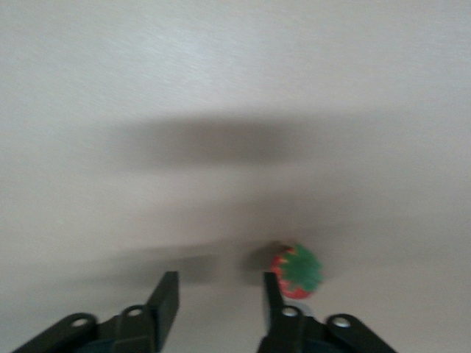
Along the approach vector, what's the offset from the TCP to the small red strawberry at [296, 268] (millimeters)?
The small red strawberry at [296, 268] is 14 millimetres ahead.
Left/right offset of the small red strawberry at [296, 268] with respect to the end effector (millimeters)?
47 millimetres to the right, more or less.
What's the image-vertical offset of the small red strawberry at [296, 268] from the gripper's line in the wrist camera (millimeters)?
Just 6 millimetres up.
